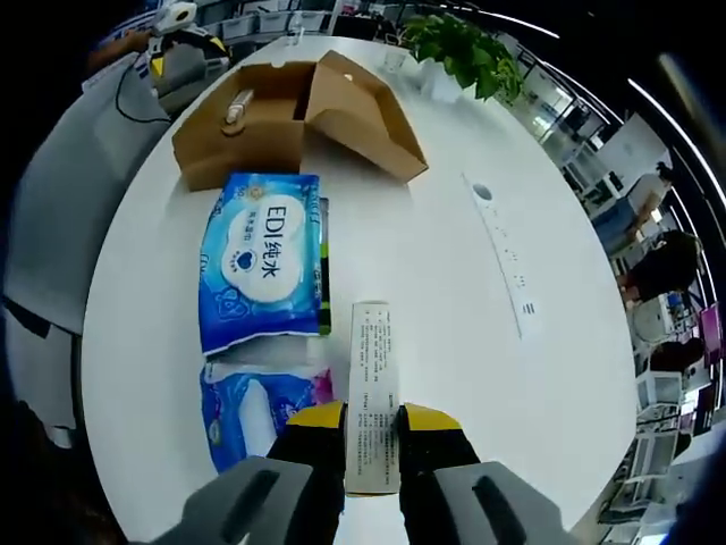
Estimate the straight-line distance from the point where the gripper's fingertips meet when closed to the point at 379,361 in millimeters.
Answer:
19

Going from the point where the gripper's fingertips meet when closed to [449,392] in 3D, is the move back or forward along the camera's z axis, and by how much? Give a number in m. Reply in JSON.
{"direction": "forward", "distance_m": 0.090}

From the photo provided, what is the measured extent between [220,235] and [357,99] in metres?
0.329

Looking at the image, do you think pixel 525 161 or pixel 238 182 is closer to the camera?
pixel 238 182

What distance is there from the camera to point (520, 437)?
0.215m

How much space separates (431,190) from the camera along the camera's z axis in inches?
12.72

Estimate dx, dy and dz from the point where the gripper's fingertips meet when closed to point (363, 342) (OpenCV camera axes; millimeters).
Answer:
(-17, -26, 9)

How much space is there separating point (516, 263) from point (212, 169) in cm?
43.1

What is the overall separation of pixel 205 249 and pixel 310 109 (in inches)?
7.15

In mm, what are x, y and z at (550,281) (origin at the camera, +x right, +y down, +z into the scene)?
(307, -19, 333)

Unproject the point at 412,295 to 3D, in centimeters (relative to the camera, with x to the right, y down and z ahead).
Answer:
(4.1, 0.4, 24.7)

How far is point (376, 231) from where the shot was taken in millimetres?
266

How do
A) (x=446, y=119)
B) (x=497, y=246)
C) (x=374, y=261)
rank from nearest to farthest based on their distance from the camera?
(x=374, y=261)
(x=497, y=246)
(x=446, y=119)

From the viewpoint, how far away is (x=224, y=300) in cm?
16.4

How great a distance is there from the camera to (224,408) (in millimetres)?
117

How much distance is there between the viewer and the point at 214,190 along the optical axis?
0.233m

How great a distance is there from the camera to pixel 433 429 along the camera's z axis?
0.271 ft

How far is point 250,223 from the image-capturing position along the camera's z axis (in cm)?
19.4

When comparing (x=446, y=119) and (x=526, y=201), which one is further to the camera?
(x=446, y=119)

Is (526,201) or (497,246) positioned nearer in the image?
(497,246)

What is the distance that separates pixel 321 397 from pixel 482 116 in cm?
88.9

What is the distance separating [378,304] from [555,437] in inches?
13.46

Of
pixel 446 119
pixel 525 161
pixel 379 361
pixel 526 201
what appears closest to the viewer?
pixel 379 361

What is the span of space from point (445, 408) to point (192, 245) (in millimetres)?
313

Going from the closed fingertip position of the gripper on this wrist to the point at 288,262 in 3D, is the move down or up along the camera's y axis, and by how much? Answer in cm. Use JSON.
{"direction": "up", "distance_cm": 7.9}

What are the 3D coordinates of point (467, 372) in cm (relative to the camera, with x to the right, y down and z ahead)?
(10.0, 8.6, 23.1)

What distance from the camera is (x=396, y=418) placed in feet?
0.356
